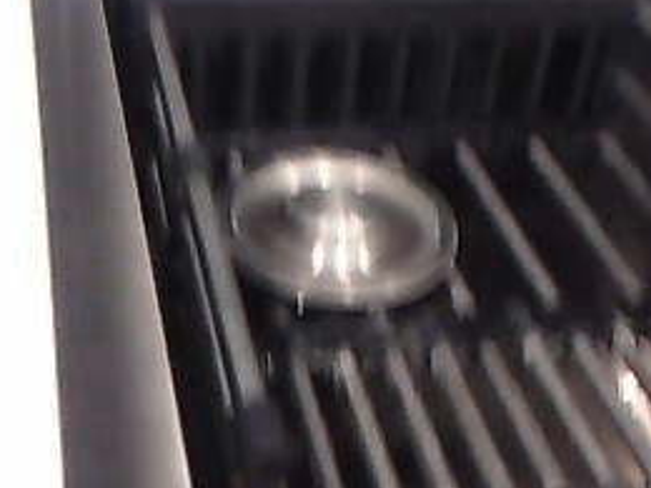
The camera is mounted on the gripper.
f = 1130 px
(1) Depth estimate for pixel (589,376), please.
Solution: approximately 14.3 in
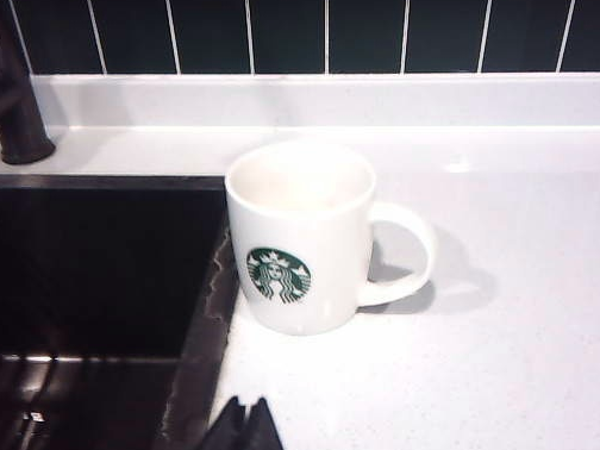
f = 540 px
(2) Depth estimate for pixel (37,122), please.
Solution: approximately 20.5 in
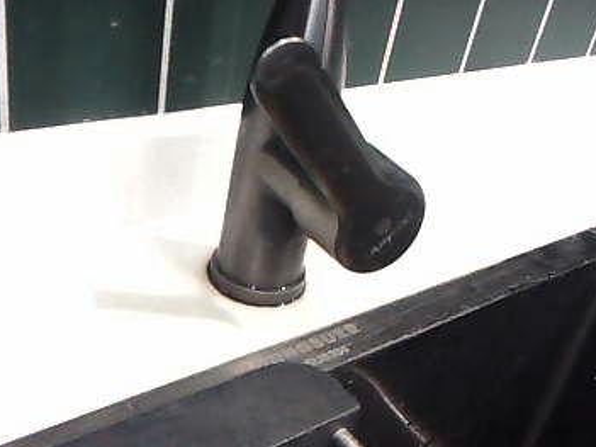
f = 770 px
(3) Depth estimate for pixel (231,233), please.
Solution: approximately 13.7 in
